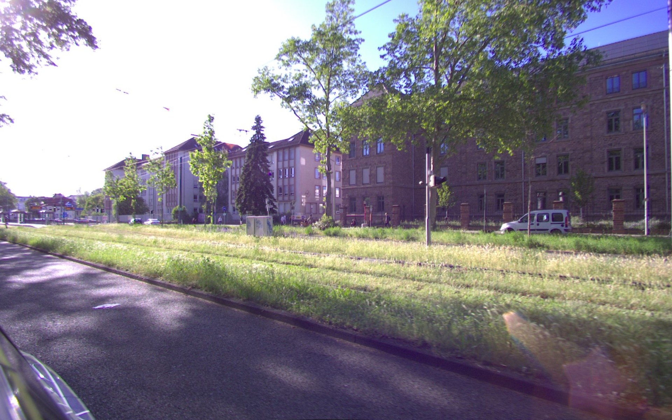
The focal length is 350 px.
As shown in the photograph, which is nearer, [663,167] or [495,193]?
[663,167]

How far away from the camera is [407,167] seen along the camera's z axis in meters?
48.3

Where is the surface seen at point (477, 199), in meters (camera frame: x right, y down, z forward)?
(18.34, -1.13, 43.50)

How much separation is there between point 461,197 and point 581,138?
13877 mm

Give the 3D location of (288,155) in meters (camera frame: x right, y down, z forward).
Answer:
(-7.80, -9.66, 64.80)

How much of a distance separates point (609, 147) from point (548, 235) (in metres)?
23.0

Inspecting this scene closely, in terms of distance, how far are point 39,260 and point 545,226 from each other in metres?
25.5

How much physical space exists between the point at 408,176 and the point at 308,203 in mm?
22309

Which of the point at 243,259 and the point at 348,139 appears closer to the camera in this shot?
the point at 243,259

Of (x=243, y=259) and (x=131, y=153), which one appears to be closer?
(x=243, y=259)

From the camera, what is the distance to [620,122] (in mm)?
34561

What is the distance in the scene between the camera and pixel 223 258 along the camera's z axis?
11136 mm

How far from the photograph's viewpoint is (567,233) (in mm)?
19639

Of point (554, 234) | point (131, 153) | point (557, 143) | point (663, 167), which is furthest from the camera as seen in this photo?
point (131, 153)

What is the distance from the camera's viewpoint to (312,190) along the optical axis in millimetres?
65443

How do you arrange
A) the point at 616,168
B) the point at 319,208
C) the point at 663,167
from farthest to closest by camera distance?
1. the point at 319,208
2. the point at 616,168
3. the point at 663,167

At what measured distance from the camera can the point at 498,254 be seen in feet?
32.8

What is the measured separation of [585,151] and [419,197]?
19191 mm

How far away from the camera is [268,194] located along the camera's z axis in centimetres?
5816

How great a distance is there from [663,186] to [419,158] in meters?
25.1

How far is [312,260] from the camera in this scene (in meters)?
10.0

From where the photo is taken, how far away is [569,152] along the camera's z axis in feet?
122

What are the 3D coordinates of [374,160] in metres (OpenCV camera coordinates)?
(5.82, -6.28, 46.83)
